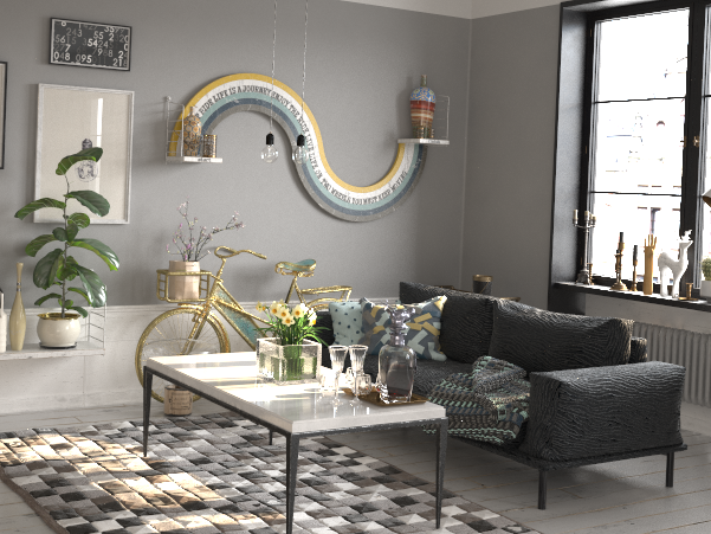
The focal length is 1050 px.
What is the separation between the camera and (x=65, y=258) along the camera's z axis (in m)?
5.91

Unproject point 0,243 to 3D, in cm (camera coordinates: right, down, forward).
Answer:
(-202, -13, 590)

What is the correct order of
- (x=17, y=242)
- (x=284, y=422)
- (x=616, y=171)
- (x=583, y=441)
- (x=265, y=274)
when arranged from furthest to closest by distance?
1. (x=616, y=171)
2. (x=265, y=274)
3. (x=17, y=242)
4. (x=583, y=441)
5. (x=284, y=422)

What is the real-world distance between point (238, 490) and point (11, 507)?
96cm

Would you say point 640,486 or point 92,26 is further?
point 92,26

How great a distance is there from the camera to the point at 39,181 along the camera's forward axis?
596 cm

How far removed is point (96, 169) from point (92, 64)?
2.04 feet

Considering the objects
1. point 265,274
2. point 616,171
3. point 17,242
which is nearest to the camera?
point 17,242

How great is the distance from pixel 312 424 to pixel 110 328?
2.71m

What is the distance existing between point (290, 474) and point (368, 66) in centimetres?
390

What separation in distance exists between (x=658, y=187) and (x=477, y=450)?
41.9 meters

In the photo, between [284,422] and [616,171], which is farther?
[616,171]

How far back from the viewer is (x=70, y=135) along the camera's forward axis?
6036 mm

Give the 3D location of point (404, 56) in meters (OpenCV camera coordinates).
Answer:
(0.34, -1.48, 7.30)

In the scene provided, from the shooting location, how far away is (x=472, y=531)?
14.2 ft

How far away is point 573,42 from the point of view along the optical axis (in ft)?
22.4

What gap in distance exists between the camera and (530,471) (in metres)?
5.30

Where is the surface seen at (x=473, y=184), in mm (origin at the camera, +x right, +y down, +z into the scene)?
(857, -603, 7604)

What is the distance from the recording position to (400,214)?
7406mm

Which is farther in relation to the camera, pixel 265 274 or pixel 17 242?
pixel 265 274

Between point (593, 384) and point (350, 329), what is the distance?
1885 mm

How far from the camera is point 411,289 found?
645 cm

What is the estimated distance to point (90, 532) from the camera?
405 cm
